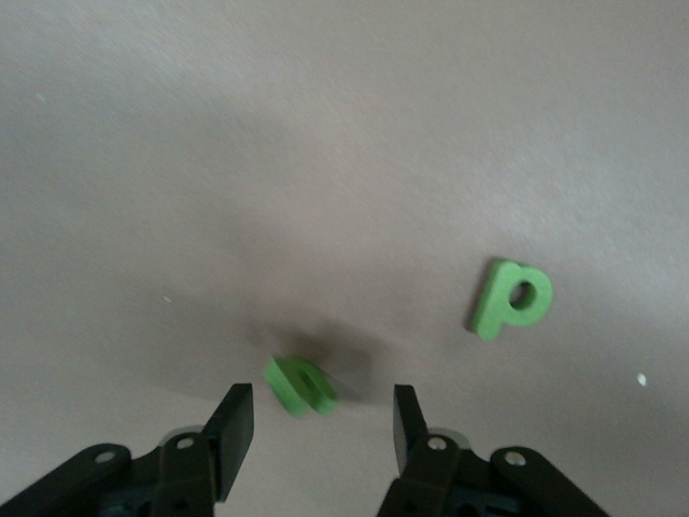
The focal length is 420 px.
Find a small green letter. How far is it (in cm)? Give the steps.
Position in the image: (496, 311)
Edge pixels: (482, 294), (543, 316)
Span in pixels = sqrt((543 - 482)**2 + (316 - 294)**2) = 65 px
Actual span ~ 2.5 cm
Depth = focal length * actual span / span in pixels = 420 * 2.5 / 65 = 16.2 cm
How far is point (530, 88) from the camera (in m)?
0.15
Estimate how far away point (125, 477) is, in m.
0.10
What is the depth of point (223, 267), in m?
0.16
